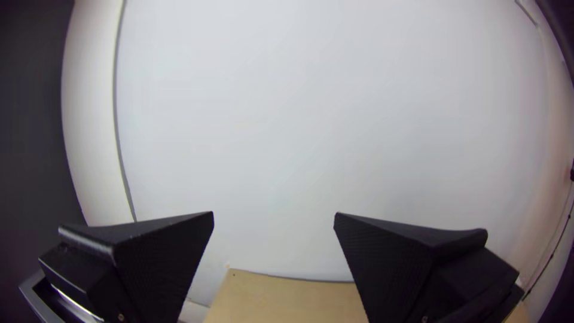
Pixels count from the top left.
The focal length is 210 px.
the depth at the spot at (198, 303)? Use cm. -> I'd estimate 77.2cm.
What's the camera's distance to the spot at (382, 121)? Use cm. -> Maybe 42.3cm.
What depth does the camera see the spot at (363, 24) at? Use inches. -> That's 14.4in.
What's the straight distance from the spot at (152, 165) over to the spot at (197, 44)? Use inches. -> Looks like 15.1in.
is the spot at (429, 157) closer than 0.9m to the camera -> yes
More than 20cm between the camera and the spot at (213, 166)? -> yes
